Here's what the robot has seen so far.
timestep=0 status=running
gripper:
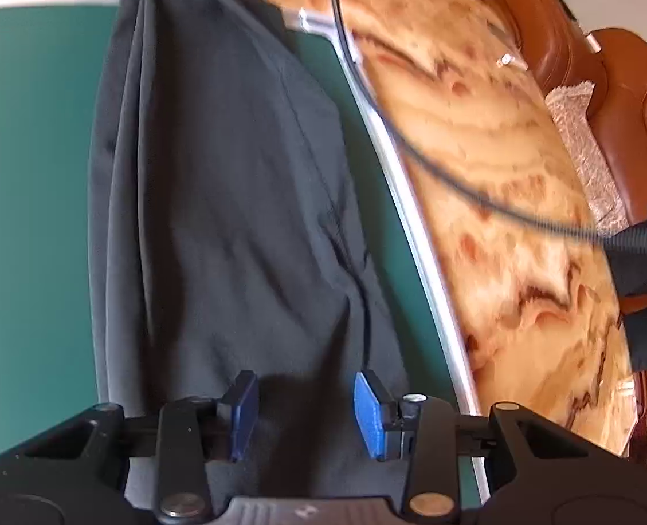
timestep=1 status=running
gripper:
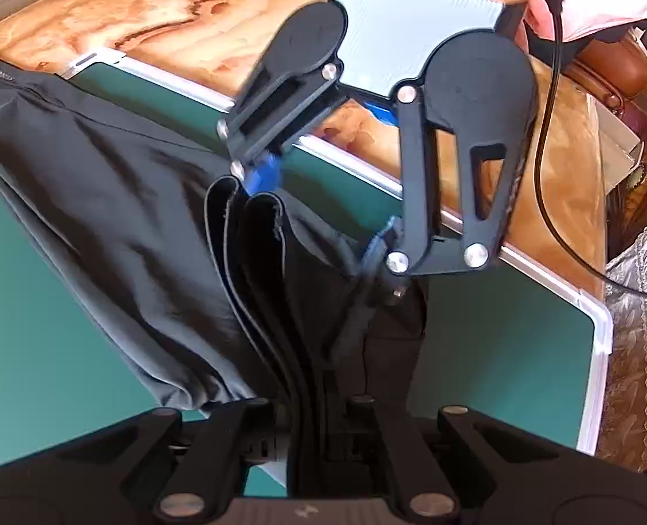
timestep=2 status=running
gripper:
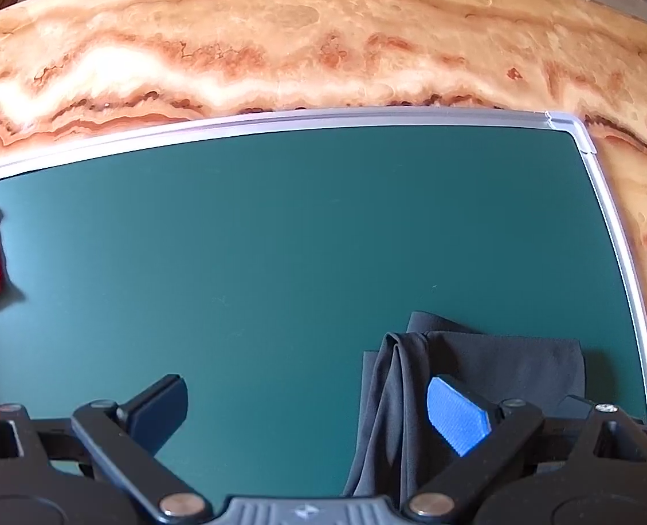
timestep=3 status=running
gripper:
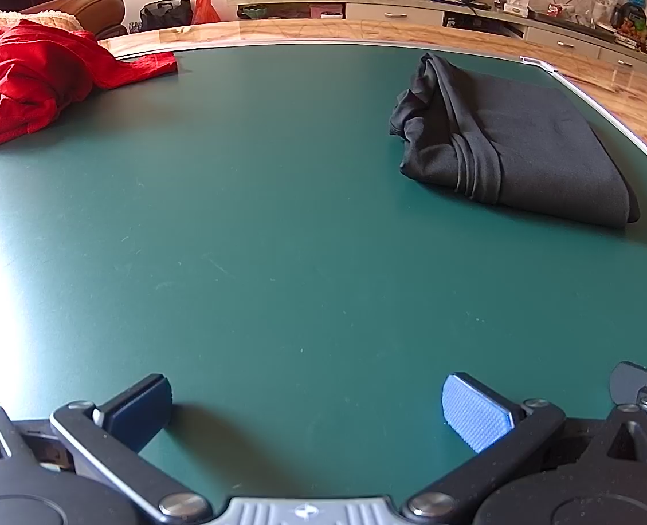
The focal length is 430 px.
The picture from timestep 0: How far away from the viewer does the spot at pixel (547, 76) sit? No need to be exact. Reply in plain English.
From where the picture was taken, the spot at pixel (547, 76) is about 1.16 m away.
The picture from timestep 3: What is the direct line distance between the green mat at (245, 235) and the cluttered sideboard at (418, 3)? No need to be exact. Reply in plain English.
In the real scene, the green mat at (245, 235) and the cluttered sideboard at (418, 3) are separated by 2.05 m, point to point.
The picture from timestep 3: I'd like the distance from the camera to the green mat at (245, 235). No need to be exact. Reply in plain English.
Seen from the camera, the green mat at (245, 235) lies at a depth of 0.22 m.
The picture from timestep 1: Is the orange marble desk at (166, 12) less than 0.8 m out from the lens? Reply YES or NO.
YES.
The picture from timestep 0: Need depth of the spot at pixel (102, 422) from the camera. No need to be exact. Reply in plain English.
Relative to the camera, the spot at pixel (102, 422) sits at a depth of 0.08 m.
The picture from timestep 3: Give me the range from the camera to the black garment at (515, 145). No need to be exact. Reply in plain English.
The camera is separated from the black garment at (515, 145) by 0.27 m.
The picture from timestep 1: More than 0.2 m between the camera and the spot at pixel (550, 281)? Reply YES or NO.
YES.
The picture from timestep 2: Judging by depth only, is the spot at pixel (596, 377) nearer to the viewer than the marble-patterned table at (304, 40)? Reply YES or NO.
YES.
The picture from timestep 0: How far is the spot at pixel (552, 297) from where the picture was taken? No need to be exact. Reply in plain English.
The picture puts the spot at pixel (552, 297) at a depth of 0.44 m.
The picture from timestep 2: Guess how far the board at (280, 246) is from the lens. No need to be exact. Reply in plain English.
The camera is separated from the board at (280, 246) by 0.28 m.
